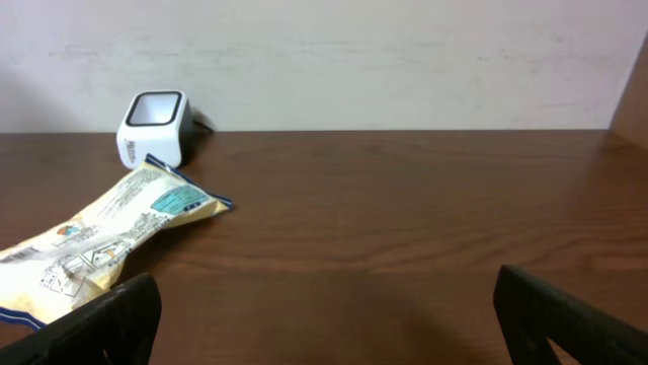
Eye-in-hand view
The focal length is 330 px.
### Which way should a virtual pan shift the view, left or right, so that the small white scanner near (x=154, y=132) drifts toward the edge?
Right

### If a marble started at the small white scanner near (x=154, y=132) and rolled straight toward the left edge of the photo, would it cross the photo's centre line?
No

